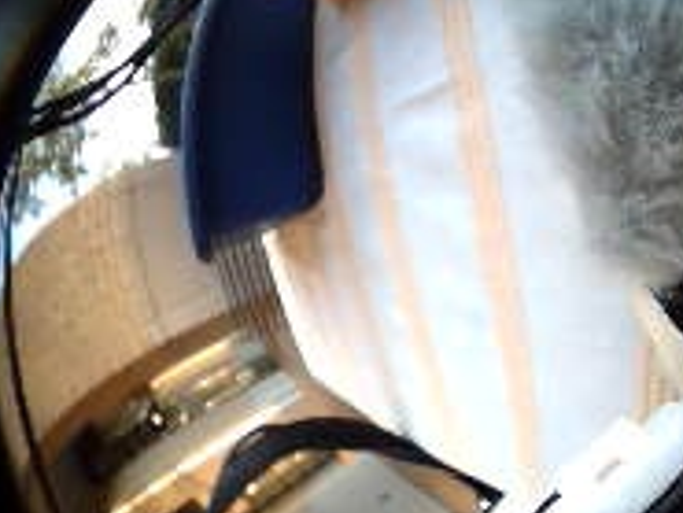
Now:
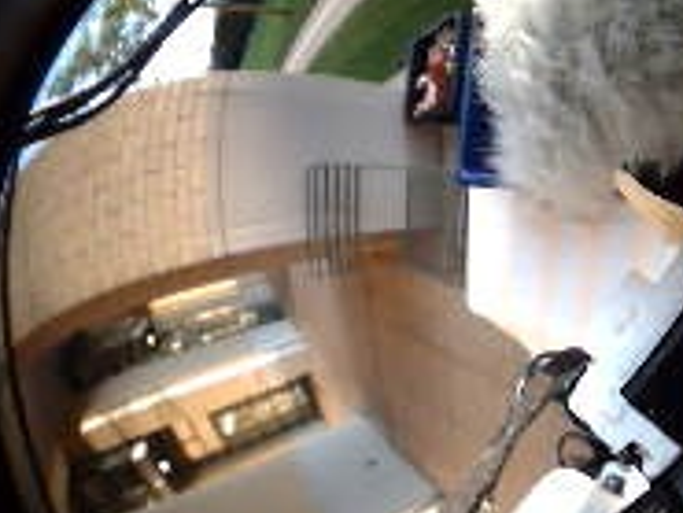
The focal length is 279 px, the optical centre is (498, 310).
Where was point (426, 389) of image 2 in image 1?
hidden
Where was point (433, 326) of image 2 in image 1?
hidden
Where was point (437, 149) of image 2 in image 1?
hidden
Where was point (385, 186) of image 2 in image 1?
hidden
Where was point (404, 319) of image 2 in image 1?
hidden
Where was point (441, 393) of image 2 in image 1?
hidden
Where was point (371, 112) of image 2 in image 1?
hidden
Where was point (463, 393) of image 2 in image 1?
hidden
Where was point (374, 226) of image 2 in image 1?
hidden
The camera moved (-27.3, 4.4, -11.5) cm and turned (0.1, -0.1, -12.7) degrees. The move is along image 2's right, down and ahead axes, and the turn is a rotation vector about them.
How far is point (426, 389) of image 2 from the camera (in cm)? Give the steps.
Same point in image 1: hidden, so can't triangulate
Depth by eye ≈ 235.7 cm
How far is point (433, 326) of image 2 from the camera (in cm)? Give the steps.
Same point in image 1: hidden, so can't triangulate
Depth by eye ≈ 202.1 cm
